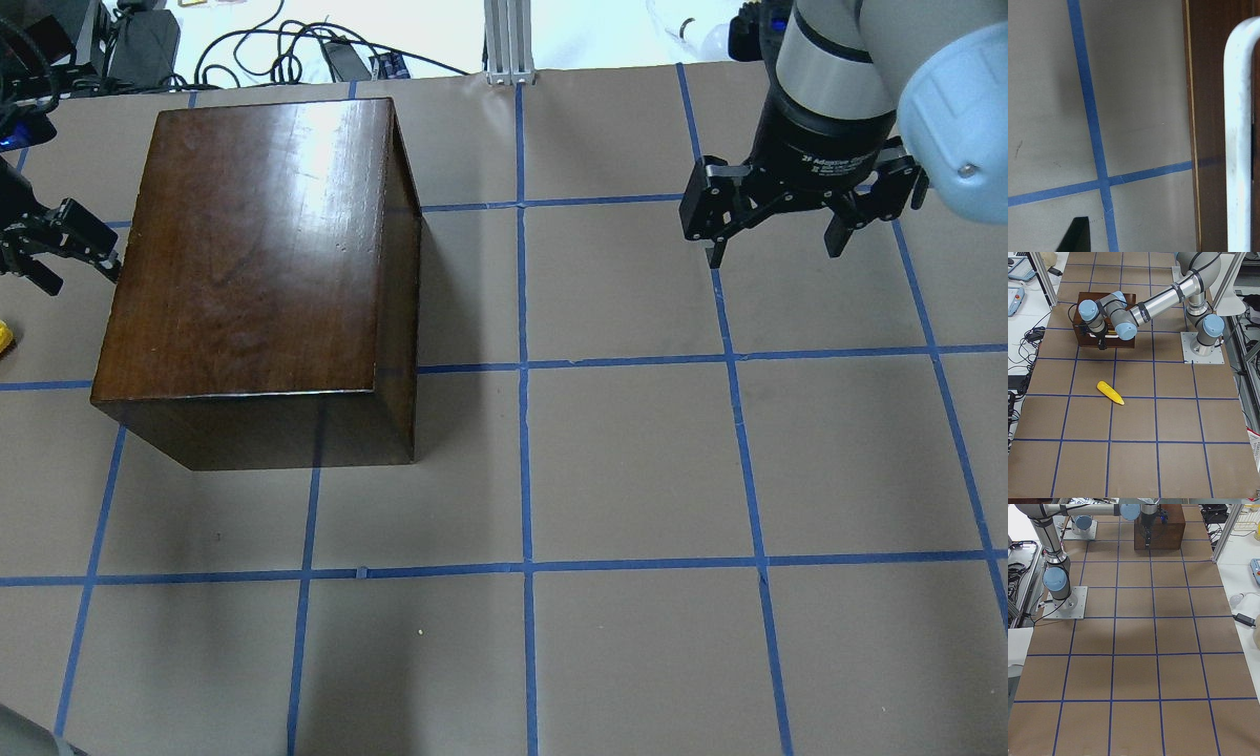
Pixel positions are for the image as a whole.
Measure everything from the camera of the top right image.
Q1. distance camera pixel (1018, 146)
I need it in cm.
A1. 27.0 cm.

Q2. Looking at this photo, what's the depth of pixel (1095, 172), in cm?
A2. 29.1 cm.

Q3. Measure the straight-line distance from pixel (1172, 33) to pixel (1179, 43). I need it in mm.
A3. 11 mm.

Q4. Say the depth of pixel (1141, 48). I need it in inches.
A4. 10.5 in.

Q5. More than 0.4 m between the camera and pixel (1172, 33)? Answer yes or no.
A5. No.

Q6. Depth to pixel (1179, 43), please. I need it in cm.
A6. 27.2 cm.

